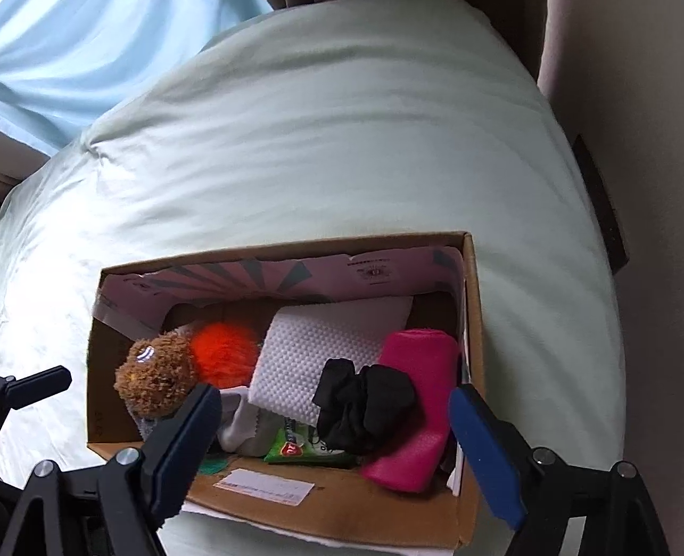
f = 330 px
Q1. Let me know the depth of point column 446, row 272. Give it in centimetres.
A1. 20.5 centimetres

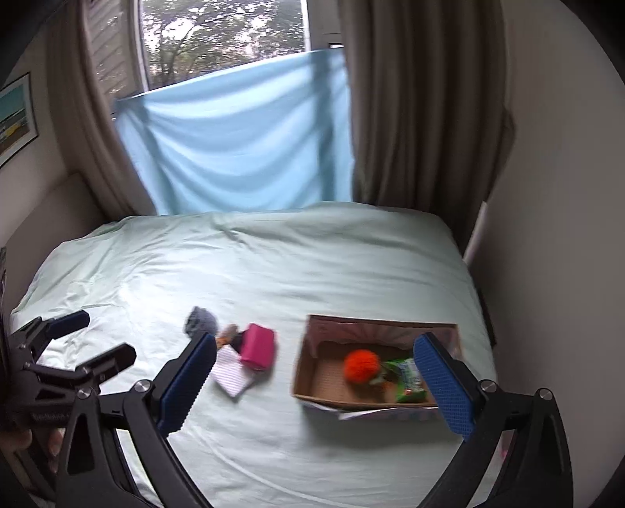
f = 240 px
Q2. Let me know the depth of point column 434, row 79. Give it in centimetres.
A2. 54.2 centimetres

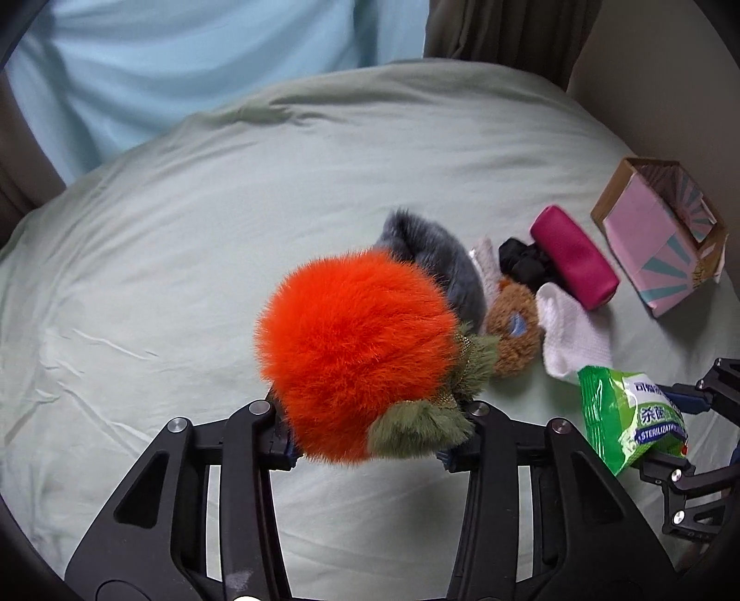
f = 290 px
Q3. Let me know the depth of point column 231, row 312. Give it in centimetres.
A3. 21.7 centimetres

